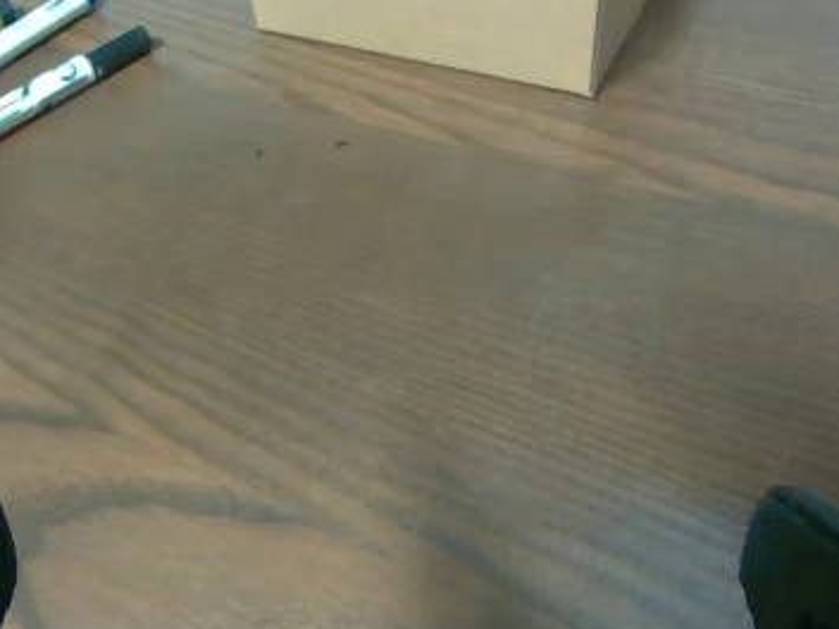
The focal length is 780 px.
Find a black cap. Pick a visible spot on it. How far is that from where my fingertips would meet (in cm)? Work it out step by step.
Where the fingertips would meet: pixel (370, 550), depth ≈ 9.5 cm
Black cap: pixel (127, 46), depth ≈ 41.6 cm
Forward = object depth − fingertip depth = 41.6 − 9.5 = 32.1 cm
Right of the fingertips ≈ -13.2 cm
Down from the fingertips ≈ -15.3 cm
Straight-line distance = √(forward² + right² + down²) = √(32.1² + (-13.2)² + (-15.3)²) = 37.9 cm
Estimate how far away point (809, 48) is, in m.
0.368
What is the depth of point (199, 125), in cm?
37.8
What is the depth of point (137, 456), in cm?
25.7
